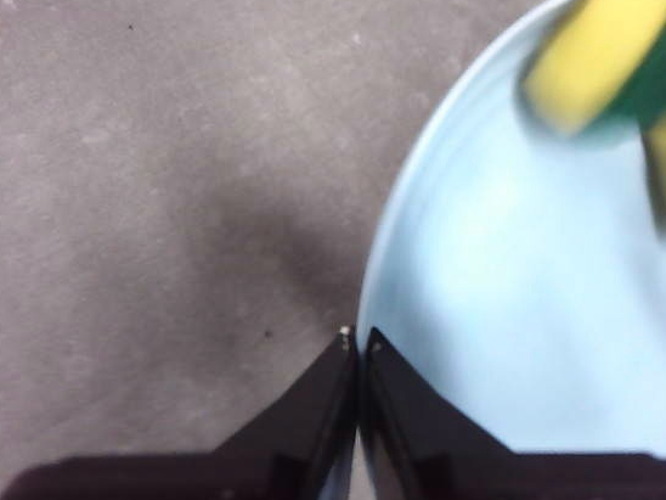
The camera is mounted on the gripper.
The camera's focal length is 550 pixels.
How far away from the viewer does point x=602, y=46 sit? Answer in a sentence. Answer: Relative to the camera, point x=602, y=46 sits at a depth of 14.5 centimetres.
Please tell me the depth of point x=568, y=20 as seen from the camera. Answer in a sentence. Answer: The camera sees point x=568, y=20 at a depth of 14.3 centimetres.
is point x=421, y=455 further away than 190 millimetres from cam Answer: no
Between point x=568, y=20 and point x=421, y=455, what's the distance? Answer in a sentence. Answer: The real-world distance between point x=568, y=20 and point x=421, y=455 is approximately 12.3 centimetres.
